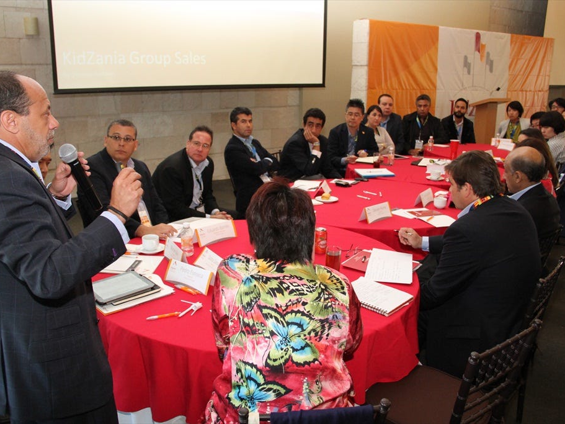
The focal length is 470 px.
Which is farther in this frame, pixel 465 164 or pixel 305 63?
pixel 305 63

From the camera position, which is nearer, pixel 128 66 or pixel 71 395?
pixel 71 395

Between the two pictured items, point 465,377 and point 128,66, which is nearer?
point 465,377

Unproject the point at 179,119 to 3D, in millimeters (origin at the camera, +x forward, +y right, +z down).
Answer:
(6593, -1457, -1307)

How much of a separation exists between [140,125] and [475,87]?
22.1 ft

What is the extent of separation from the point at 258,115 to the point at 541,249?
5189mm

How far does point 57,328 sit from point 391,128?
5.77 metres

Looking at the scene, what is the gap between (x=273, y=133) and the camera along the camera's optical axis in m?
7.59

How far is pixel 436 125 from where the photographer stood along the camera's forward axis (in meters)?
7.00

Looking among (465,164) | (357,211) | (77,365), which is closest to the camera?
(77,365)

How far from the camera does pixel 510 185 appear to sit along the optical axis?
3.05 m

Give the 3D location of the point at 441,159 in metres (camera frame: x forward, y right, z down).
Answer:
(5.47, 1.84, -0.61)

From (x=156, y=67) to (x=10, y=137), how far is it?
474cm

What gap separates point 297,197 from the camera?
1432 millimetres

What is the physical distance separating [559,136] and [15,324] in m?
5.61

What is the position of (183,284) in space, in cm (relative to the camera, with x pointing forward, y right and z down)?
(212, -45, 33)

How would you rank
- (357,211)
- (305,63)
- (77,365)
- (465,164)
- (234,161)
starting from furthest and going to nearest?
(305,63) > (234,161) > (357,211) > (465,164) > (77,365)

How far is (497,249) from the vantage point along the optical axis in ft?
6.95

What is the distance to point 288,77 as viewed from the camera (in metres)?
6.85

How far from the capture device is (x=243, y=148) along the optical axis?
453 cm

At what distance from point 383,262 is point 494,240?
0.53m

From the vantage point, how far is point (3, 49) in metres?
5.14

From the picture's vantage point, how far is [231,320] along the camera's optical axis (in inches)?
53.0
